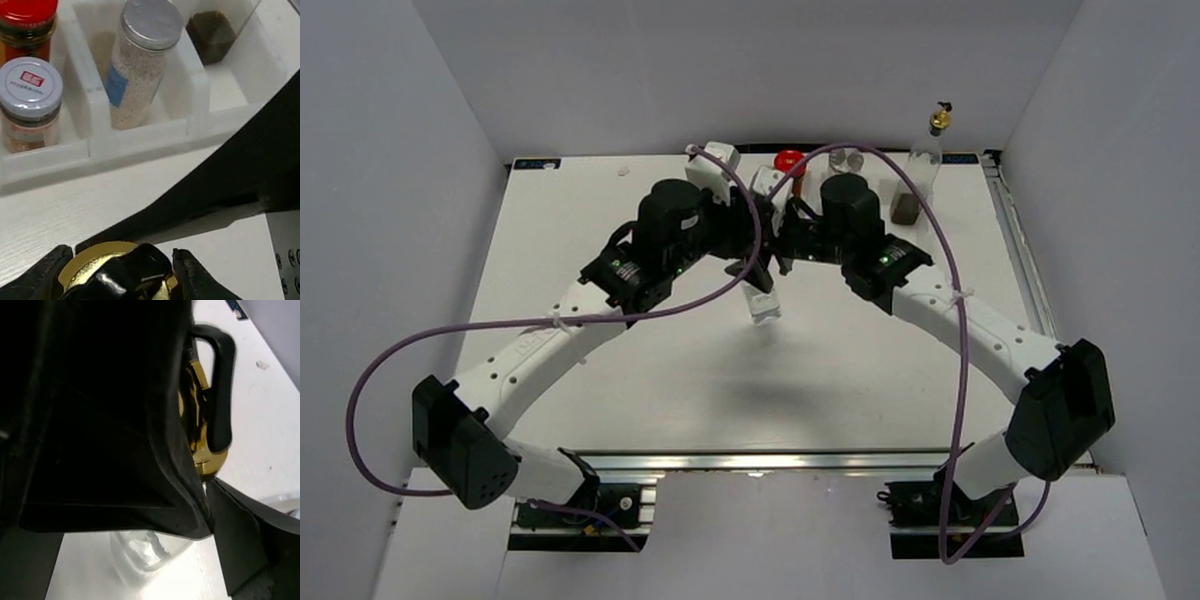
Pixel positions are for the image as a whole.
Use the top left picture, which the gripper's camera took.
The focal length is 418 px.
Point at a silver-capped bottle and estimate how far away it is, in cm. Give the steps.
Position in the image: (144, 57)
Endpoints: (111, 51), (164, 73)
Apparent span = sqrt((164 - 111)^2 + (73 - 51)^2) = 57 px
Physical span ≈ 5.7 cm
Distance = focal length * physical span / apparent span = 418 * 5.7 / 57 = 41.8 cm
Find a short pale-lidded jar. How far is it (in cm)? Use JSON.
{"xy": [29, 102], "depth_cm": 38.1}
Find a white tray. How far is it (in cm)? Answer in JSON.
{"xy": [51, 163], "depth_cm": 43.3}
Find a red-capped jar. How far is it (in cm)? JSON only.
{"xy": [21, 10], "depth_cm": 36.6}
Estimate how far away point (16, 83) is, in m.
0.385
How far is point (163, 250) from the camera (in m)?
0.464
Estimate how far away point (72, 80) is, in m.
0.452
